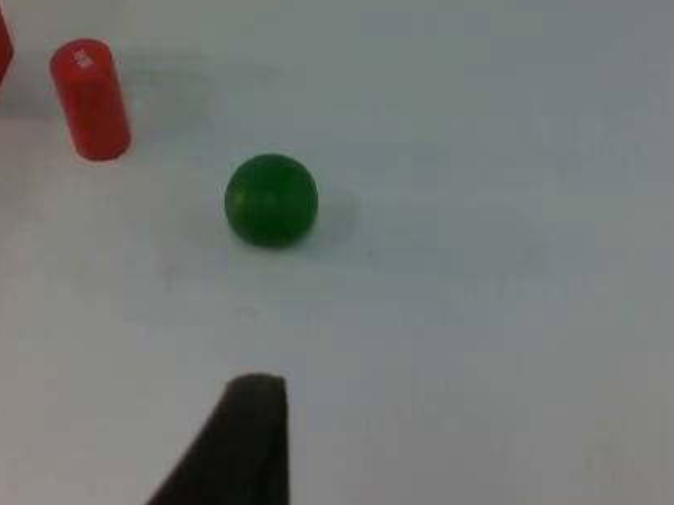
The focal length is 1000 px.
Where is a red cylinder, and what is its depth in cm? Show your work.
Pixel: (82, 64)
Opposite edges: (63, 107), (120, 93)
Size in pixels = √((120 - 63)² + (107 - 93)²) = 59 px
Actual size ≈ 2.8 cm
Depth = focal length × actual size / size in pixels = 1000 × 2.8 / 59 = 47.5 cm
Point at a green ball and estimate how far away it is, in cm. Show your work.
Pixel: (273, 192)
Opposite edges: (225, 200), (317, 200)
Size in pixels = 317 - 225 = 92 px
Actual size ≈ 4.2 cm
Depth = focal length × actual size / size in pixels = 1000 × 4.2 / 92 = 45.7 cm
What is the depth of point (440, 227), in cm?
48.2
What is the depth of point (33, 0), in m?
0.58
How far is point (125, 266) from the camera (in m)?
0.47
